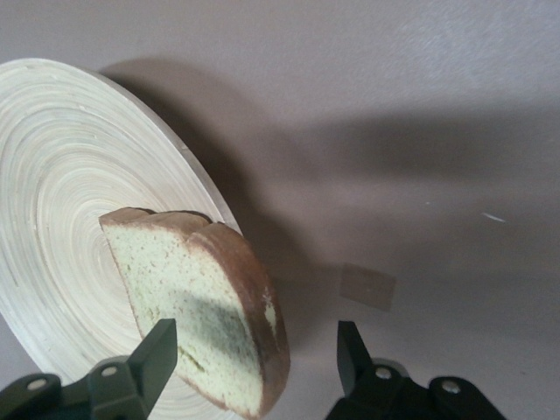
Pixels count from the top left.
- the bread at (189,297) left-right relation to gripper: left
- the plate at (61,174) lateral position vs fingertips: left: 15 centimetres
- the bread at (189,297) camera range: 17 centimetres
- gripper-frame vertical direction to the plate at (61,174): up
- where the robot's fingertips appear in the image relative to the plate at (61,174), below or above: below
